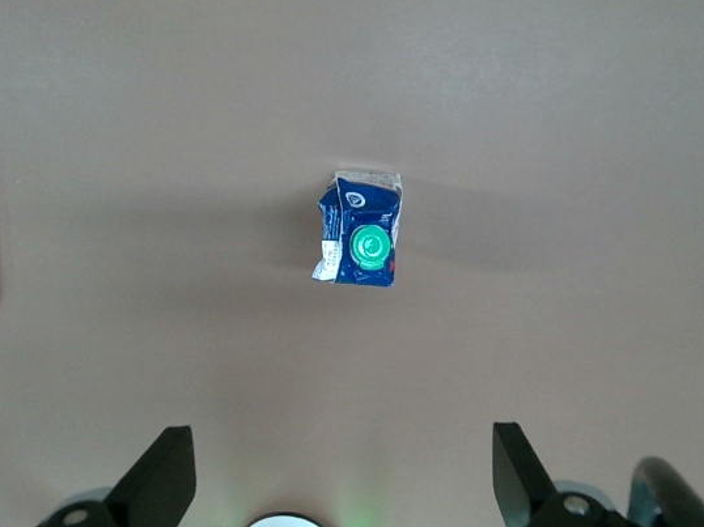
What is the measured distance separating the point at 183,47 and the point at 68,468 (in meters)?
0.58

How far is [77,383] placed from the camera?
2.241 feet

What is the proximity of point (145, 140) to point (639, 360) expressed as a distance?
65.6cm

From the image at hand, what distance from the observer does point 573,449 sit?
2.161 feet

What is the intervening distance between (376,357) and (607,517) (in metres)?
0.55

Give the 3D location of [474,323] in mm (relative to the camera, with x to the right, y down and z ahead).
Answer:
(152, 74, 622)

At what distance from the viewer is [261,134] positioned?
580mm

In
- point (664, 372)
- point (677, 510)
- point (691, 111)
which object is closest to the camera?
point (677, 510)

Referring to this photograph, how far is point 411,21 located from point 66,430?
2.243 ft

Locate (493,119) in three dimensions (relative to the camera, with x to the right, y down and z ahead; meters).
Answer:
(0.160, -0.162, 0.558)

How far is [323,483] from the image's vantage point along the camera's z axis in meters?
0.70

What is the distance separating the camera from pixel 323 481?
69.7 centimetres

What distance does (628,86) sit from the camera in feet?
1.76

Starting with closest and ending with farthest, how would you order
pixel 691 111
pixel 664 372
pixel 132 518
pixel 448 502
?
pixel 132 518 → pixel 691 111 → pixel 664 372 → pixel 448 502

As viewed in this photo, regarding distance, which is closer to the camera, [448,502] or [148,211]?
[148,211]

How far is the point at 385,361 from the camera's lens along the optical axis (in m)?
0.64

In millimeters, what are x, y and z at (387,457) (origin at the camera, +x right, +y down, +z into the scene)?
(49, 258, 681)

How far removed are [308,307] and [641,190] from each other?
0.42 m

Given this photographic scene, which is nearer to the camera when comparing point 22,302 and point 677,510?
point 677,510

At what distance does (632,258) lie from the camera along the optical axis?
58.7 cm

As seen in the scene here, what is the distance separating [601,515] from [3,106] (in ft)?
2.32

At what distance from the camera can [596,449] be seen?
65.7 cm

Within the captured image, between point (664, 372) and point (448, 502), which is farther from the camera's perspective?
point (448, 502)
